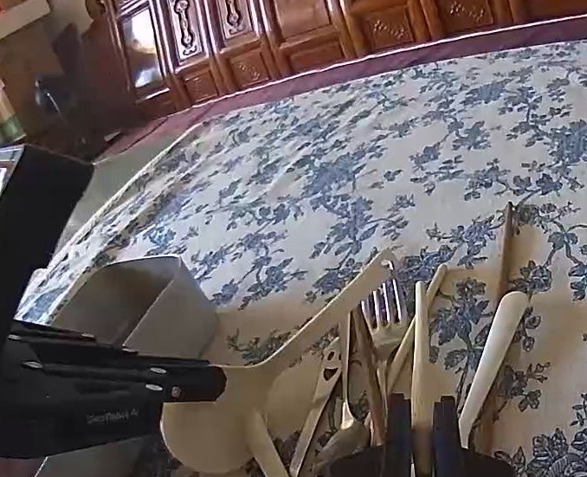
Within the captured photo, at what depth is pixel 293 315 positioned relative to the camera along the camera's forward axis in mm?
350

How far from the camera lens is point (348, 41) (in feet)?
4.628

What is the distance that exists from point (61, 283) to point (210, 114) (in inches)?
39.86

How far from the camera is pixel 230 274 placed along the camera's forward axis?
1.418 feet

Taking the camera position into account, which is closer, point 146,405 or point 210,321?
point 146,405

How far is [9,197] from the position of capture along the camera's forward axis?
16.0cm

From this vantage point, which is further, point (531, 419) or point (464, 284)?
point (464, 284)

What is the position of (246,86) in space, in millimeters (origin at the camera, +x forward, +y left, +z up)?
(1665, 165, 484)

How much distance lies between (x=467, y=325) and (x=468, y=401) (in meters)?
0.058

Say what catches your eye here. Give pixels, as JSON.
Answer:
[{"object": "cream chopstick", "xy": [421, 339]}]

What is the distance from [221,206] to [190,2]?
1.363 metres

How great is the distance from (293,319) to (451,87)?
0.377m

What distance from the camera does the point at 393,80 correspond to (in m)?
0.687

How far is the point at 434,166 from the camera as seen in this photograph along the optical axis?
0.435m

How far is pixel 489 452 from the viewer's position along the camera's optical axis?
20.3cm

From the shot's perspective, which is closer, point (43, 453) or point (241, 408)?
point (43, 453)

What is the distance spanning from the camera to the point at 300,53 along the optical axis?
1508 millimetres

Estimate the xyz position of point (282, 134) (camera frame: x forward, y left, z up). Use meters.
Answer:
(0.680, 0.017, 0.133)
